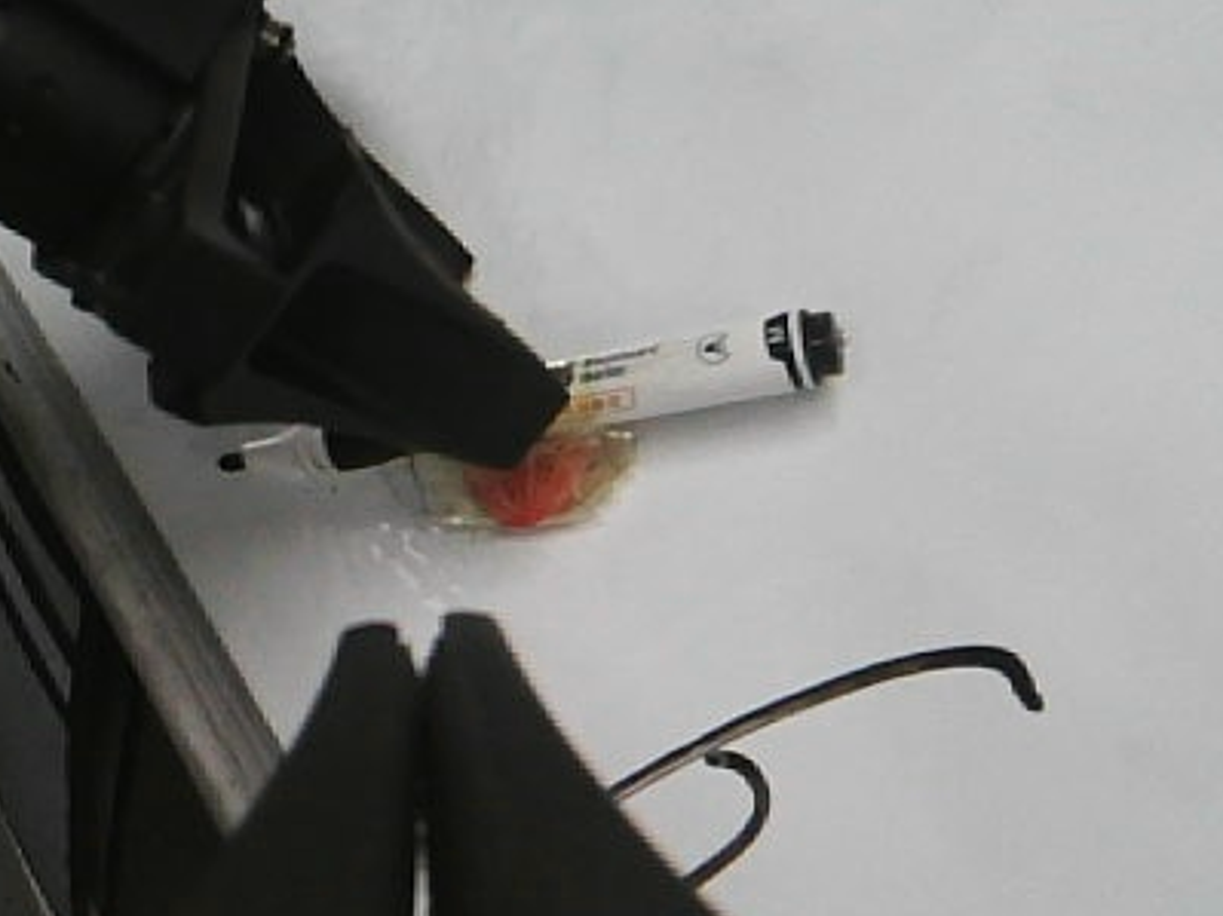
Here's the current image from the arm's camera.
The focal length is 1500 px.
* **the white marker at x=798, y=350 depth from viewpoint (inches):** 11
